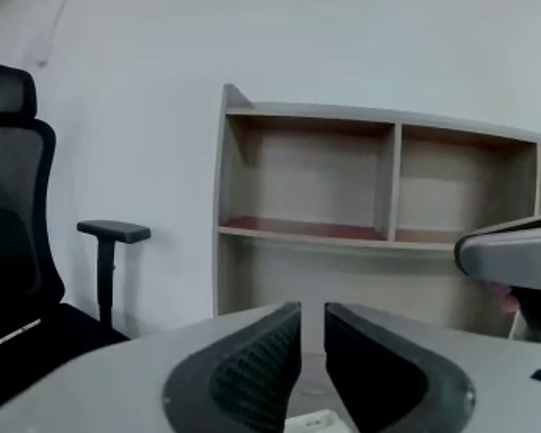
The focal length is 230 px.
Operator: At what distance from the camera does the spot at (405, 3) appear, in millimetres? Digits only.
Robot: 387
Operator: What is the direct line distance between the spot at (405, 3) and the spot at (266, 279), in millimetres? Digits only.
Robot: 780
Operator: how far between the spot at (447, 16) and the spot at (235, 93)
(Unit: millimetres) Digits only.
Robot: 577
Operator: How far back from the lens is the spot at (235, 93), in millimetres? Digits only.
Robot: 425
